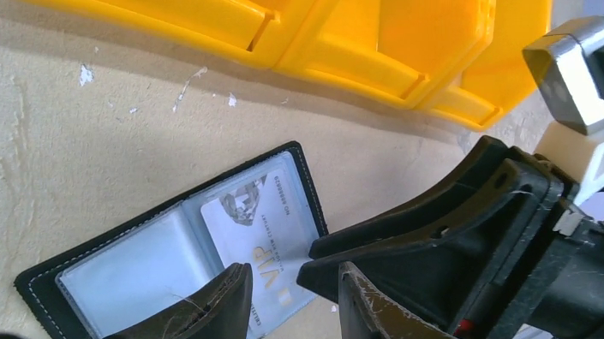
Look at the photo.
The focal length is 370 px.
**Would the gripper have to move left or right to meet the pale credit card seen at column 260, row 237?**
My answer: left.

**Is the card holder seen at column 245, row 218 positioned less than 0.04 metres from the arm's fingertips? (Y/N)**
N.

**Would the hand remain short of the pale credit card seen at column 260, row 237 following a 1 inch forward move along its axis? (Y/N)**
Y.

